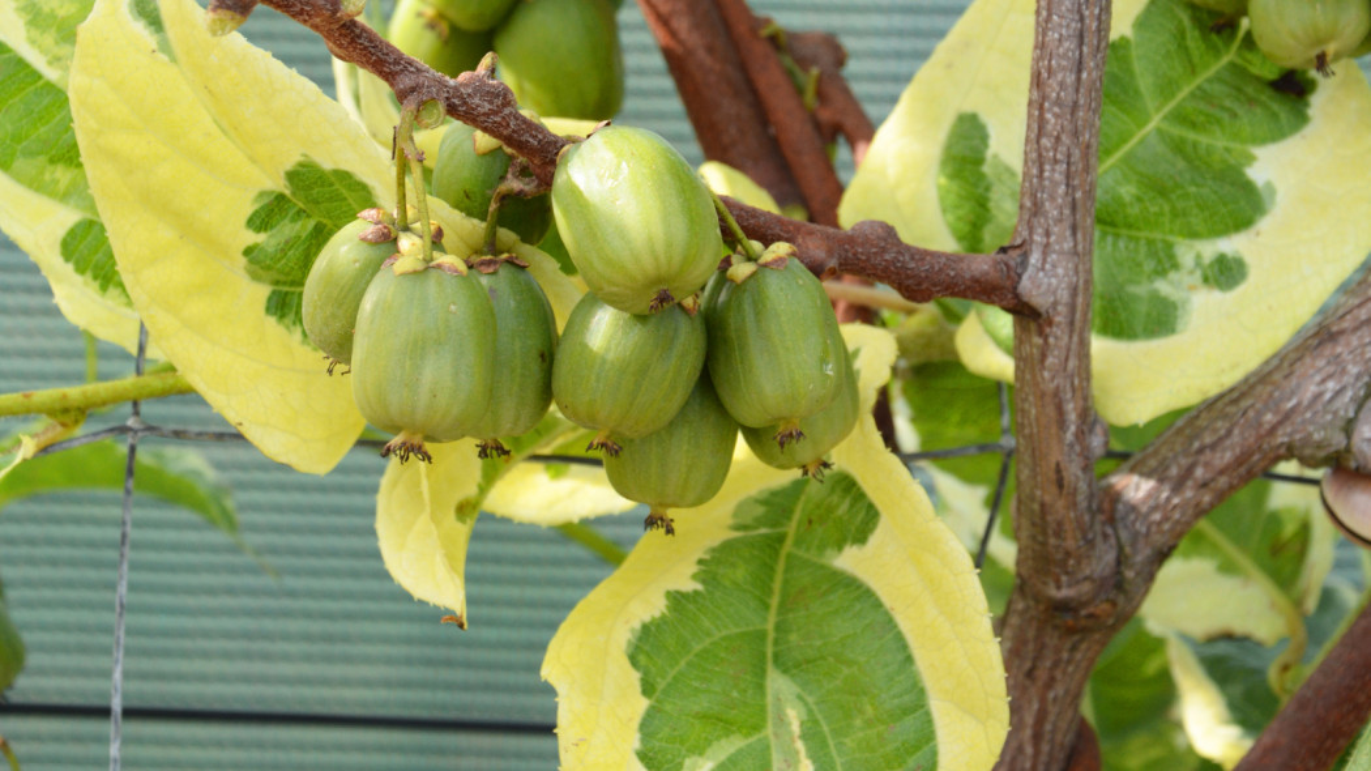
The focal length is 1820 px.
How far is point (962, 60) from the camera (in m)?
0.321
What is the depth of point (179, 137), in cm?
25.4
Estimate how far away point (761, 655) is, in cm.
29.0
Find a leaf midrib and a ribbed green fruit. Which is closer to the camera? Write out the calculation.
Leaf midrib: pixel (774, 608), depth ≈ 29.6 cm
Ribbed green fruit: pixel (423, 356), depth ≈ 23.3 cm
Depths: 23.3 < 29.6
Closer to the camera: ribbed green fruit
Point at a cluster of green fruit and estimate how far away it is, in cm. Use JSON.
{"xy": [611, 346], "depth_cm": 24.1}
